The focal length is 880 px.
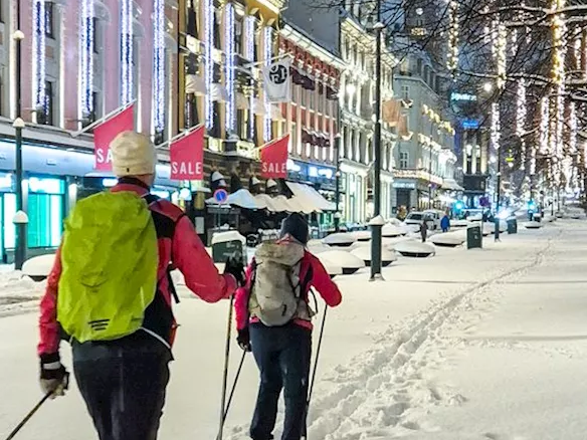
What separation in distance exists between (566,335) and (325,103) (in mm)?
53118

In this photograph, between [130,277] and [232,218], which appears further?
[232,218]

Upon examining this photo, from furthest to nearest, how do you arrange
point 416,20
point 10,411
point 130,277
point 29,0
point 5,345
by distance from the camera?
1. point 29,0
2. point 416,20
3. point 5,345
4. point 10,411
5. point 130,277

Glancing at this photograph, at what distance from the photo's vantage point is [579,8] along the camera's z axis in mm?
10430

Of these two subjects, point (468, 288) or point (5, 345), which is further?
point (468, 288)

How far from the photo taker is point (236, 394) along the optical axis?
27.0 ft

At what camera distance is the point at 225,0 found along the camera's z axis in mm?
46120

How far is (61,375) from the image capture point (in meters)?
3.76

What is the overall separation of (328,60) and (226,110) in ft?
65.6

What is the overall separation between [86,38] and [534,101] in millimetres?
16509

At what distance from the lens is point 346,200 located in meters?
71.0

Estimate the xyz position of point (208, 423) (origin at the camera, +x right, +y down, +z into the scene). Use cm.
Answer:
(-67, 162, 698)

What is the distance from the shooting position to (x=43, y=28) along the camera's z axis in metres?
31.1

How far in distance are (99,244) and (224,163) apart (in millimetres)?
42315

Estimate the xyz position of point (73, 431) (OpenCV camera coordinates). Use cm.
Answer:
(-167, 162, 675)

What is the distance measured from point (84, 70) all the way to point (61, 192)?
459 cm

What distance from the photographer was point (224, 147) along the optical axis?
45.5m

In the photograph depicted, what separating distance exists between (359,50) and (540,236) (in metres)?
25.0

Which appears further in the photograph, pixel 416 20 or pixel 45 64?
pixel 45 64

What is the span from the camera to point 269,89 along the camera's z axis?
43739 millimetres

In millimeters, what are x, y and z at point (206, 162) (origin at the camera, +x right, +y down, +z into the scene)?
(-4234, -2808, 43824)

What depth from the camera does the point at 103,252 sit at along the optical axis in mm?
3481

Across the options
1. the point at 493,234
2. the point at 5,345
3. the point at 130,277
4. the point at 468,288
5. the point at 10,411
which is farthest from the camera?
the point at 493,234
